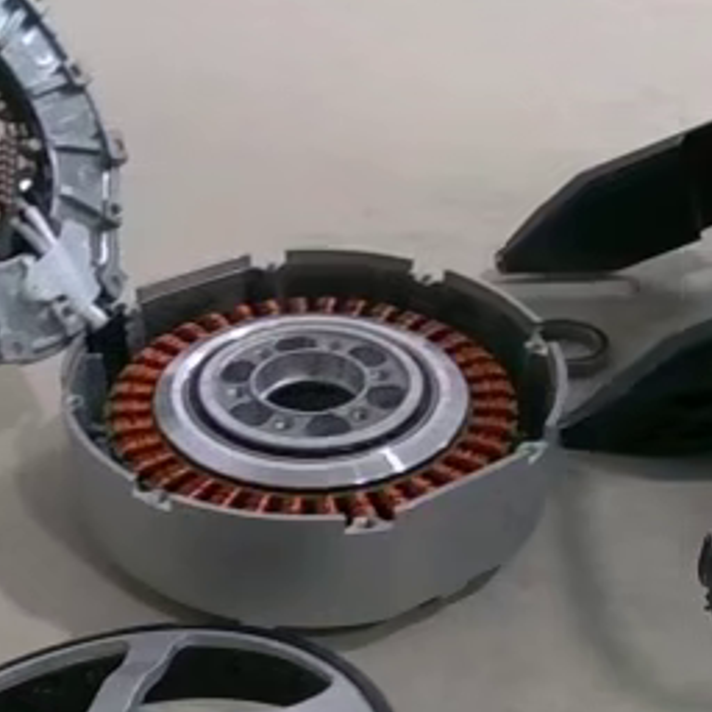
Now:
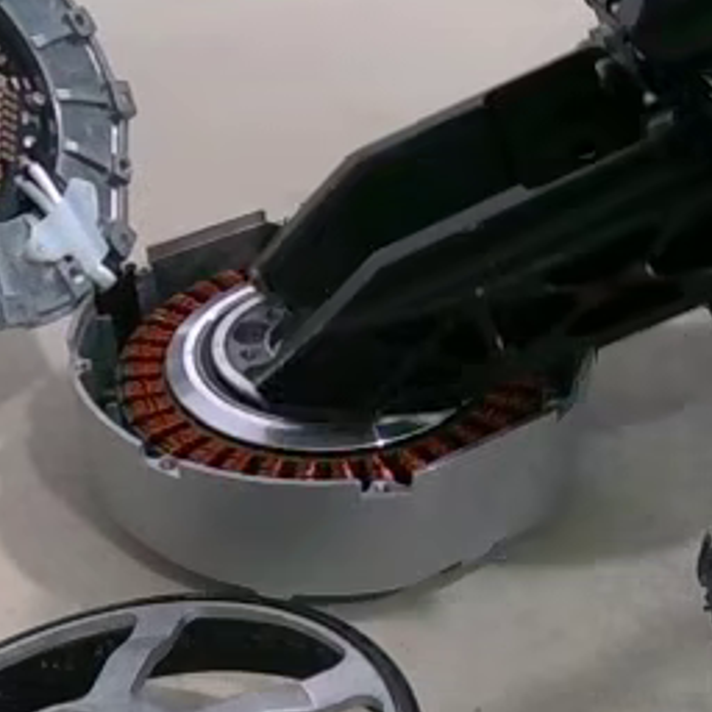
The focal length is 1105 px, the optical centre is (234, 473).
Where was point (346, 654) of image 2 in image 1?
[332, 681]
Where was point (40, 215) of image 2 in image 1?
[35, 256]
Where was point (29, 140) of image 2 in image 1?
[25, 184]
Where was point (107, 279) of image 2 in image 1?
[98, 319]
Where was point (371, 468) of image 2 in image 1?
[354, 504]
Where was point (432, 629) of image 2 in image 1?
[411, 661]
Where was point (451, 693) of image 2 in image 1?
out of view
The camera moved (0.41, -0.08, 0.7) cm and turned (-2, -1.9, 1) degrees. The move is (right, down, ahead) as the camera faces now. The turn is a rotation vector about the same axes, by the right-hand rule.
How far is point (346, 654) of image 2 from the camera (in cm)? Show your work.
In image 1: (332, 681)
Lens distortion: small
Without the rotation = (332, 681) rotated by (2, 1.9, -1) degrees = (372, 640)
Shift in x = 372 - 346 = 26 px
Pixels from centre = 372 - 234 = 138 px
Depth = (focal length · move right - pixels from centre · move ahead) / shift = (1105 · 0.41 - 138 · 0.7) / 26 = (453.05 - 96.6) / 26 = 356.45 / 26 = 13.7 cm
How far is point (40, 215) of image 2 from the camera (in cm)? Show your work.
In image 1: (35, 256)
Lens distortion: small
Without the rotation = (35, 256) rotated by (2, 1.9, -1) degrees = (67, 220)
Shift in x = 67 - 40 = 27 px
Pixels from centre = 67 - 234 = -167 px
Depth = (focal length · move right - pixels from centre · move ahead) / shift = (1105 · 0.41 - (-167) · 0.7) / 27 = (453.05 - (-116.9)) / 27 = 569.95 / 27 = 21.1 cm
